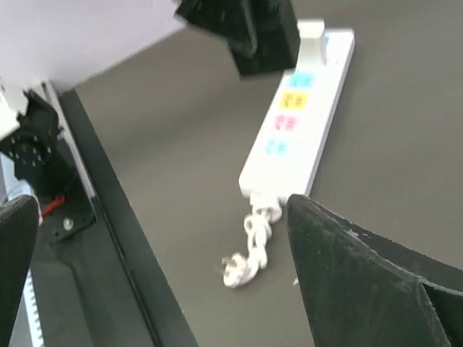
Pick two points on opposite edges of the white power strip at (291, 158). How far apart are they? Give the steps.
True span ≈ 8.3 cm
Edges: (254, 144), (316, 168)
Span in the image = √((316 - 254)² + (168 - 144)²) = 66 px
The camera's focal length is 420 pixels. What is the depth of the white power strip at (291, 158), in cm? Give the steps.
Distance from the camera = focal length · true span / span in the image = 420 · 8.3 / 66 = 52.8 cm
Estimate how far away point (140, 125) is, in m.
0.670
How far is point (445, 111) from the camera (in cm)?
50.1
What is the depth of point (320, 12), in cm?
71.5
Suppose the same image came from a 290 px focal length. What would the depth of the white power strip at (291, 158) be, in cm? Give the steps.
Distance from the camera = focal length · true span / span in the image = 290 · 8.3 / 66 = 36.5 cm
